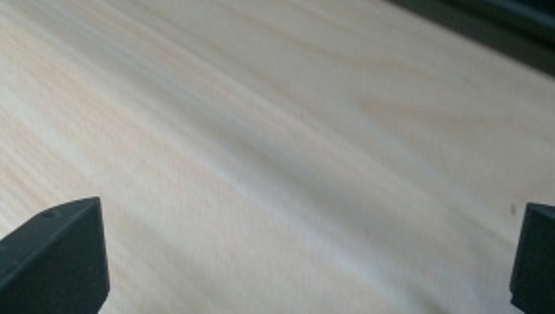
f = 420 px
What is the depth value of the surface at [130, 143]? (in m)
0.203 m
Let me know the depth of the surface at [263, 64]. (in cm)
23.6 cm
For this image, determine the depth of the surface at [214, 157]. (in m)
0.200 m
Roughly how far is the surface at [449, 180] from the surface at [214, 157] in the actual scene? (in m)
0.110 m
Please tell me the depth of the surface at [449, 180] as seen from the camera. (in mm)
195 mm
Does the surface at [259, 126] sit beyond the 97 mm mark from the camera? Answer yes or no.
Yes
